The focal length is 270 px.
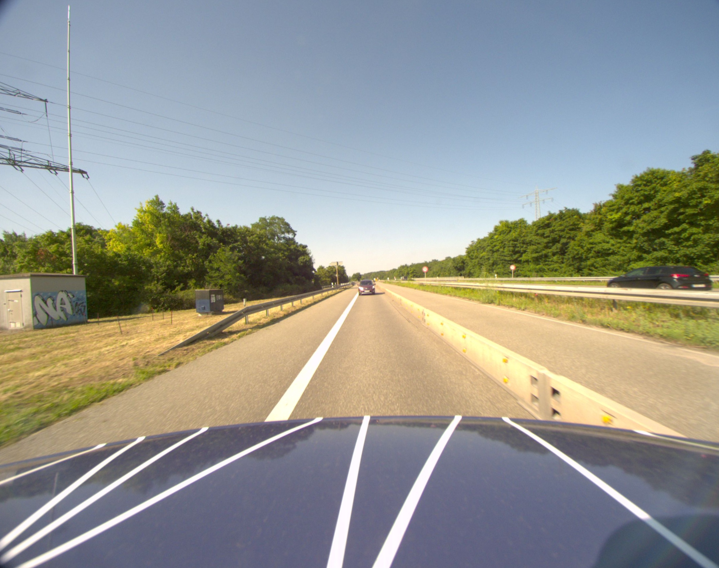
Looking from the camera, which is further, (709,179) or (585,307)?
(709,179)

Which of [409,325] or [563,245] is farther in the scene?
[563,245]

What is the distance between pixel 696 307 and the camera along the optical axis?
19.6ft

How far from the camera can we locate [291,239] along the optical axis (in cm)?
4506

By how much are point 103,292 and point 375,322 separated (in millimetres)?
23672

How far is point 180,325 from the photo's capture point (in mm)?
12529

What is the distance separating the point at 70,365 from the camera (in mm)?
6334

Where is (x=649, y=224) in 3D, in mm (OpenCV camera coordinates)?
(23823, -4900, 21394)

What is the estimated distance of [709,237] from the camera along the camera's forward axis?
60.5 feet

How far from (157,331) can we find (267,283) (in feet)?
90.5

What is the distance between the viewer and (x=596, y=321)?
8070 mm

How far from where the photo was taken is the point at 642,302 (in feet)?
23.5

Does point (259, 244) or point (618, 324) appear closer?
point (618, 324)

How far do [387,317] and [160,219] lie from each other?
92.9 ft

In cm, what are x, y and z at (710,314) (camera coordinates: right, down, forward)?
(829, 72, 613)

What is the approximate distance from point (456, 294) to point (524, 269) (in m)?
29.3

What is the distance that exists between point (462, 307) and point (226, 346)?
439 inches

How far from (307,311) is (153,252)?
2075cm

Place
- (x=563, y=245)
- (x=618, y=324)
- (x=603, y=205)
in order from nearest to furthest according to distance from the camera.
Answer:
1. (x=618, y=324)
2. (x=603, y=205)
3. (x=563, y=245)

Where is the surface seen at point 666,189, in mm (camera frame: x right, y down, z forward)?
(24338, -7451, 20541)

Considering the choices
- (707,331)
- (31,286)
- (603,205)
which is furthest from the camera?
(603,205)

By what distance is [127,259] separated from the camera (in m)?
23.8

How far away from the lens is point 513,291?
1367 cm
